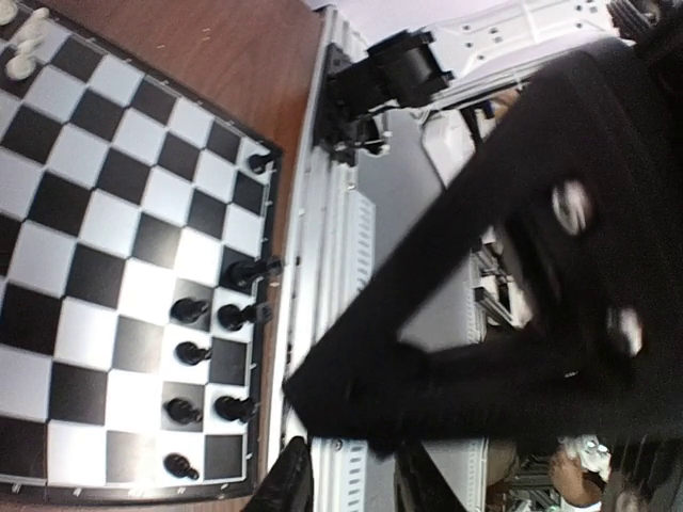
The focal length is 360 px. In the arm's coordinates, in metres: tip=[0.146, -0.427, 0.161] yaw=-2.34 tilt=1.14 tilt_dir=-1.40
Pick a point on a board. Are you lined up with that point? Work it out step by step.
Board: pixel (131, 194)
Going straight down, the gripper lands at: (163, 418)
Gap right in the picture ≈ -0.046 m
Gap up in the picture ≈ 0.122 m
Picture right, in the arm's axes = (cos(yaw), sin(yaw)) = (cos(-2.34), sin(-2.34)) = (-0.696, -0.718)
Picture up, in the arm's axes = (-sin(yaw), cos(yaw)) = (0.718, -0.696)
Move = gap right × picture right + gap up × picture up = -0.046 × (-0.696, -0.718) + 0.122 × (0.718, -0.696) = (0.120, -0.052) m
Goal = tip + move = (0.146, -0.427) + (0.120, -0.052) = (0.266, -0.479) m
Distance to move = √(0.120² + (-0.052)²) = 0.131 m
Lined up (within 0.02 m)? 0.131 ≥ 0.02, so no
